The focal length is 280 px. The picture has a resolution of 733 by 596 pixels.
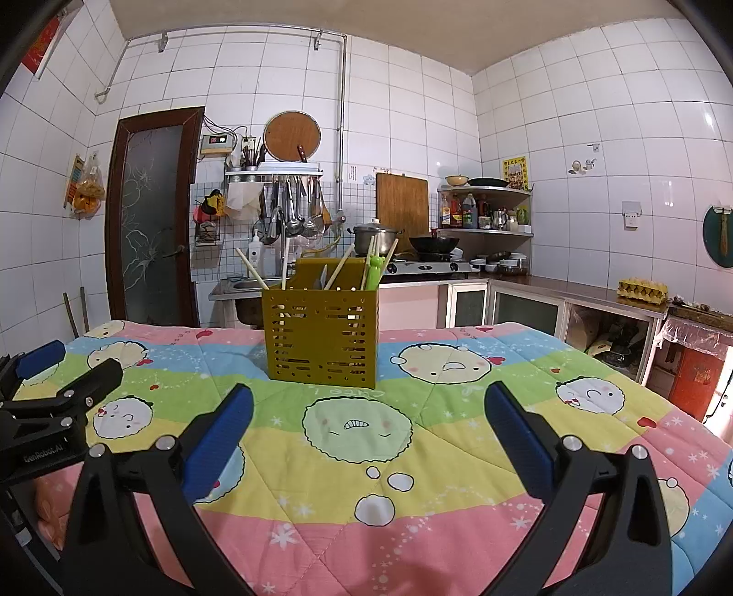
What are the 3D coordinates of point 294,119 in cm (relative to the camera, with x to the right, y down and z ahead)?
(-47.1, -117.1, 151.2)

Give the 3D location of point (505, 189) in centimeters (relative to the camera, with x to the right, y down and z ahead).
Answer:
(100.7, -81.9, 178.0)

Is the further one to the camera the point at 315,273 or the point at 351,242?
the point at 351,242

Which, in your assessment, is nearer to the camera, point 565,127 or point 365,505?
point 365,505

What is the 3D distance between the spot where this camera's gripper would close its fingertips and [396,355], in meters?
0.332

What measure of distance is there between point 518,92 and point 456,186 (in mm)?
1115

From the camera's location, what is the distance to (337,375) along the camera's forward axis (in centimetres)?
36.6

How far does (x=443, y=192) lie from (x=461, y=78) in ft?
4.357

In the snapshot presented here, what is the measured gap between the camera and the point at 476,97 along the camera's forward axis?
6.788 feet

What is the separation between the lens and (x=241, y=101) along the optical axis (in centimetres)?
135.6

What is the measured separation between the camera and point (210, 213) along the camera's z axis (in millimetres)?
1305

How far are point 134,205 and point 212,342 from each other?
60.63 inches

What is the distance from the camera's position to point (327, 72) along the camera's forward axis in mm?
1530

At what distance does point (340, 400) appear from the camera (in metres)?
0.320

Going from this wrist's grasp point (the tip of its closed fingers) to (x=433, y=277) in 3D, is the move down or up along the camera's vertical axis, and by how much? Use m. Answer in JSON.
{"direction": "up", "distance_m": 0.169}

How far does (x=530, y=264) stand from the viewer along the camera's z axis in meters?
1.911

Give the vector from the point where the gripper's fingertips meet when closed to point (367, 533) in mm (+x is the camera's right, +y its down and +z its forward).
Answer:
(-1, 121, 15)

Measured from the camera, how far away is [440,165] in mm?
2046

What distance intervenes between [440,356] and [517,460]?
374 millimetres

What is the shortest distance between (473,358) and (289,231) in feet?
4.561

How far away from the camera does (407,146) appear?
1898mm

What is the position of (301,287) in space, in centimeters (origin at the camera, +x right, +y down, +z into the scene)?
(-10.2, -2.0, 42.5)

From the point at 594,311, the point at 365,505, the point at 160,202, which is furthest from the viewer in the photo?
the point at 160,202

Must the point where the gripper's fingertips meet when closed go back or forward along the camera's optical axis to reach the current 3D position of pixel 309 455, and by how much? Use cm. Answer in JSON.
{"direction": "forward", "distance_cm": 9.6}

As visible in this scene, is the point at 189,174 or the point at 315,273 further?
the point at 189,174

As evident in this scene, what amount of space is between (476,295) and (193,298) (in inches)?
68.01

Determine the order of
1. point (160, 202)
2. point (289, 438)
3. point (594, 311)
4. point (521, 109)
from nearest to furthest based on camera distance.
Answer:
point (289, 438)
point (594, 311)
point (160, 202)
point (521, 109)
